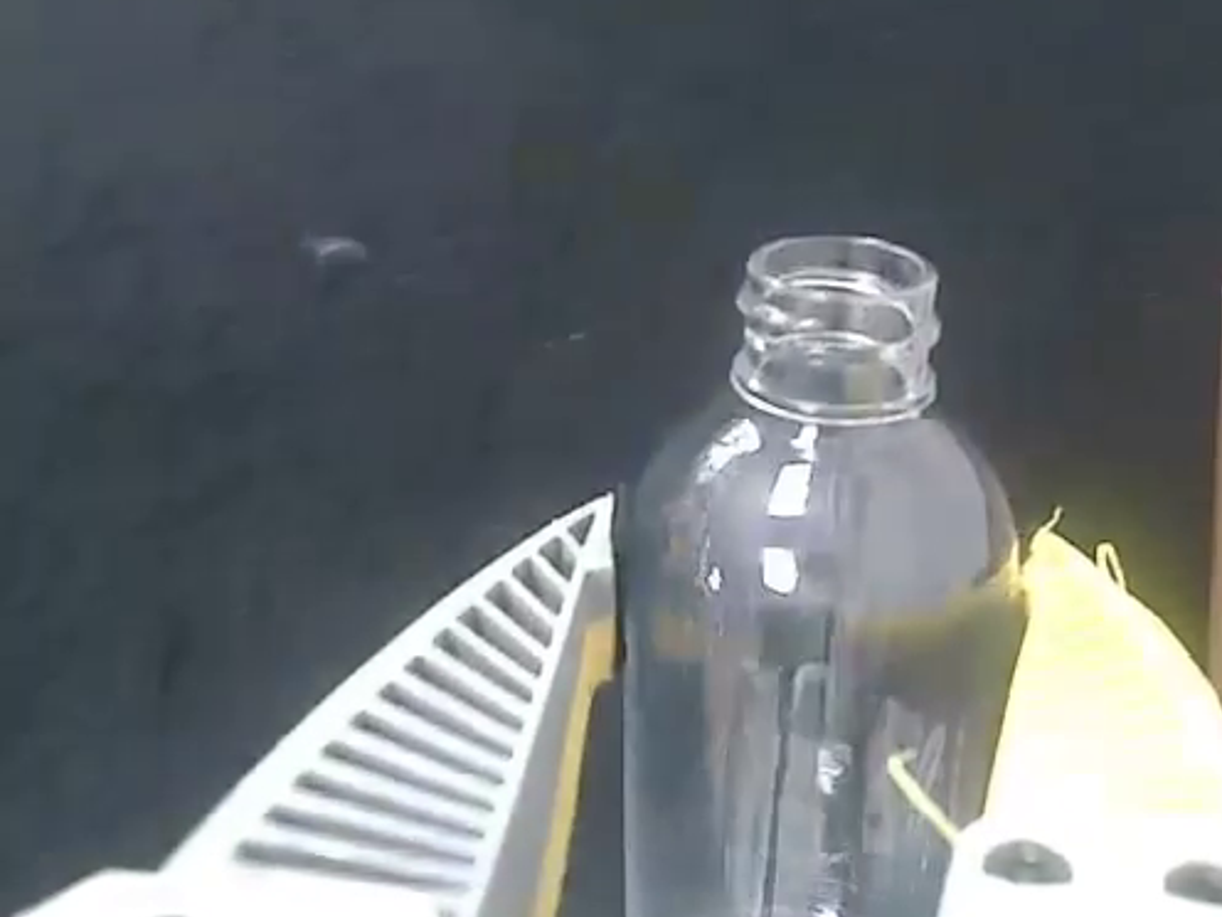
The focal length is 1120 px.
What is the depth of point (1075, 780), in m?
0.089
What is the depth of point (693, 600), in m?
0.114
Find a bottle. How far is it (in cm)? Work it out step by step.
Position in the image: (824, 612)
Edge pixels: (621, 609), (1017, 600)
Size in the image = sqrt((1017 - 621)**2 + (609 - 600)**2) = 396 px
True size ~ 4.2 cm
Depth = focal length * true size / size in the image = 1120 * 4.2 / 396 = 11.9 cm
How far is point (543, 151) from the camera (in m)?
0.285
